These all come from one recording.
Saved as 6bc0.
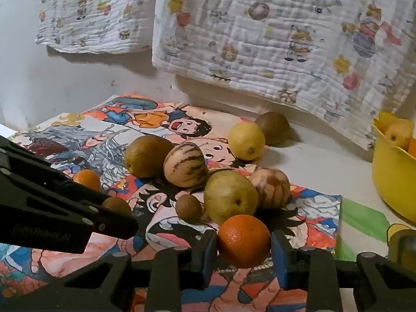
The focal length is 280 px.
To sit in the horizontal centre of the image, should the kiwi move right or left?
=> left
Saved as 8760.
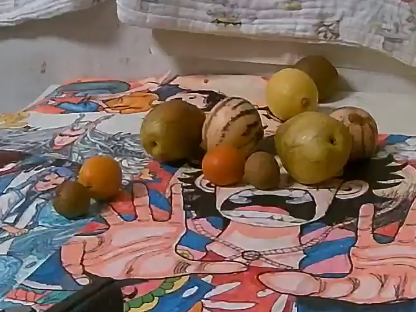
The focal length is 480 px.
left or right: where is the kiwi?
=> left
